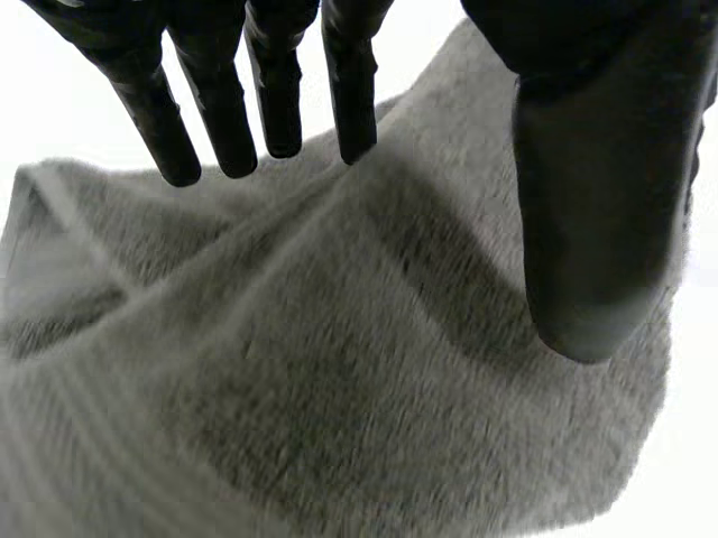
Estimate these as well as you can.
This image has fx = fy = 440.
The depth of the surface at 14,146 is 358 mm.
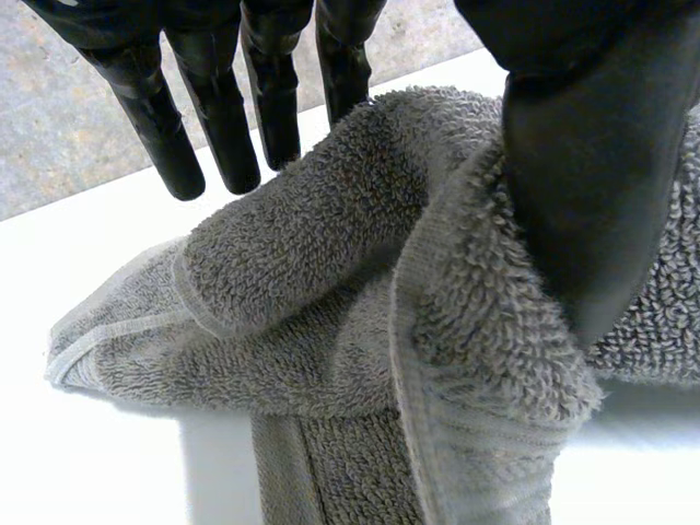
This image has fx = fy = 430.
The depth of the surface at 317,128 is 596 mm.
